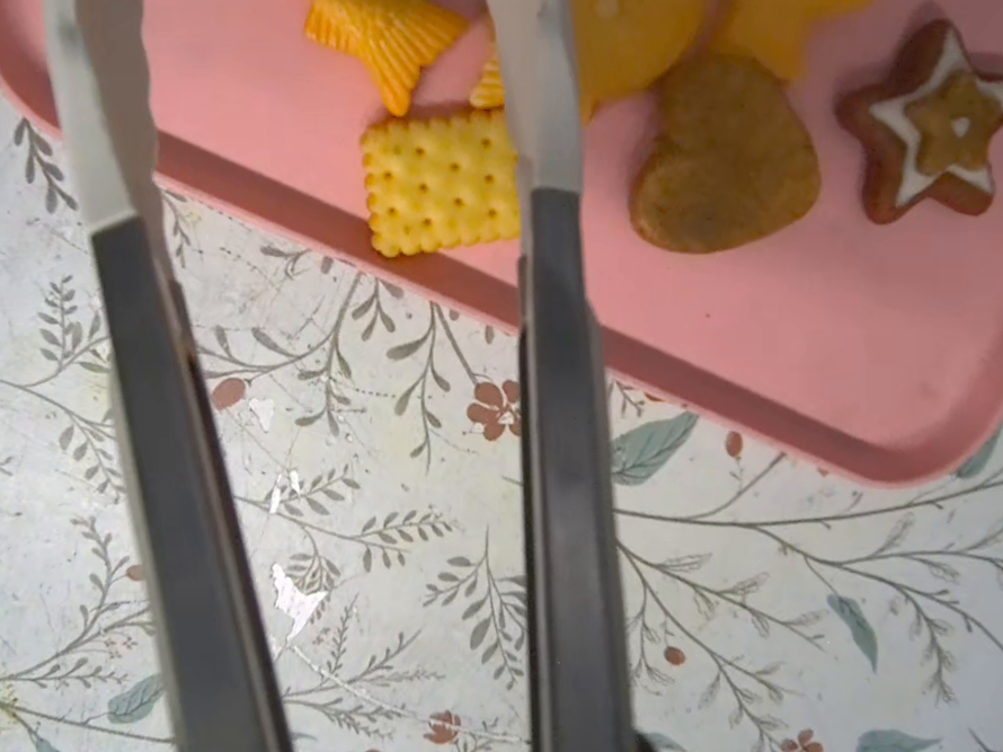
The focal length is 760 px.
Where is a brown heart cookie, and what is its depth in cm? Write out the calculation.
Location: (729, 179)
Edges: (650, 153), (816, 153)
Size in the image = 816 - 650 = 166 px
Actual size ≈ 4.5 cm
Distance = focal length * actual size / size in the image = 760 * 4.5 / 166 = 20.6 cm
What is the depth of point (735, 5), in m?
0.197
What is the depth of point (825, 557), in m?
0.250
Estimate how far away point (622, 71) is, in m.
0.192
